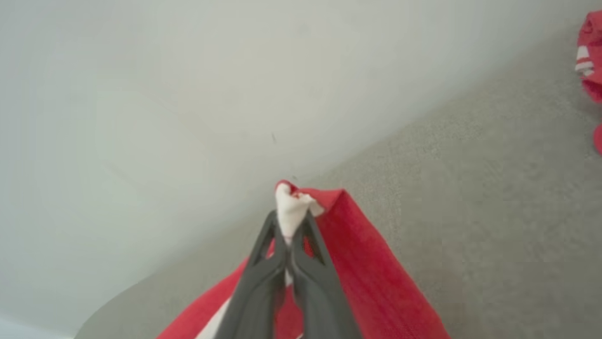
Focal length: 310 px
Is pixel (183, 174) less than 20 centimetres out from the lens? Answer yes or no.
No.
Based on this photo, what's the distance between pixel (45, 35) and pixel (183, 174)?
25.4 centimetres.
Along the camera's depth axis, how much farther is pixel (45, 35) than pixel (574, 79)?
17.6 centimetres.
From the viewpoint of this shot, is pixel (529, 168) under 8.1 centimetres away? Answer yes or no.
No.
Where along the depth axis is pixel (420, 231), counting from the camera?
21.7 centimetres.
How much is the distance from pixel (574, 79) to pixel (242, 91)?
36.3 centimetres.
